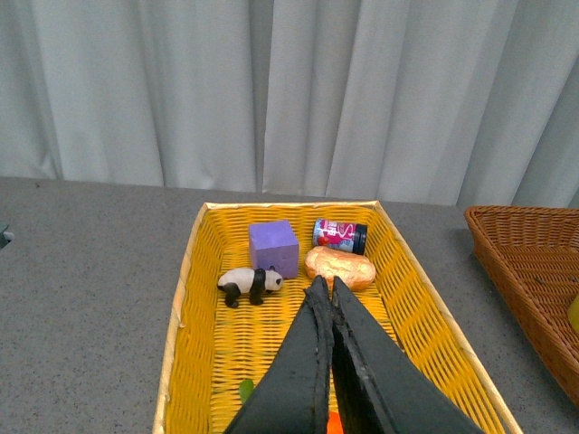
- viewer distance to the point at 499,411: 29.7 centimeters.
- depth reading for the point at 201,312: 40.3 centimeters.
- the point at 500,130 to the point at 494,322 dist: 37.8 centimeters.
